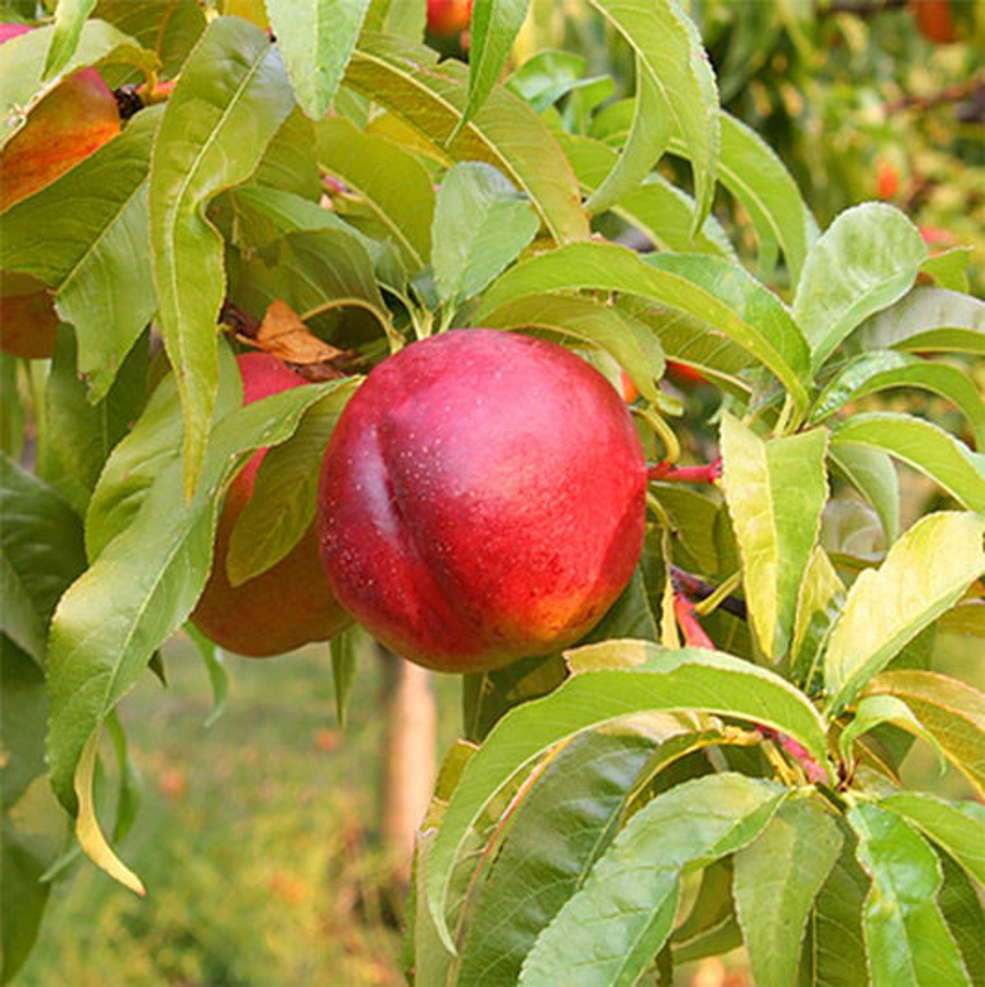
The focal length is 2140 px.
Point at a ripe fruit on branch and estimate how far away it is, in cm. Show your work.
Pixel: (481, 499)
Endpoints: (411, 658), (555, 344)
Span in the image = √((555 - 411)² + (658 - 344)²) = 345 px
Real span ≈ 7.2 cm
Distance from the camera = focal length · real span / span in the image = 2140 · 7.2 / 345 = 44.7 cm
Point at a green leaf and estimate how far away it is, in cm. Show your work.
Pixel: (182, 191)
Endpoints: (185, 494), (230, 21)
Span in the image = √((230 - 185)² + (494 - 21)²) = 475 px
Real span ≈ 9.6 cm
Distance from the camera = focal length · real span / span in the image = 2140 · 9.6 / 475 = 43.3 cm
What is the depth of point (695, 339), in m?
0.492
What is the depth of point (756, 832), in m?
0.404
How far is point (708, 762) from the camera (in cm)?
48.4
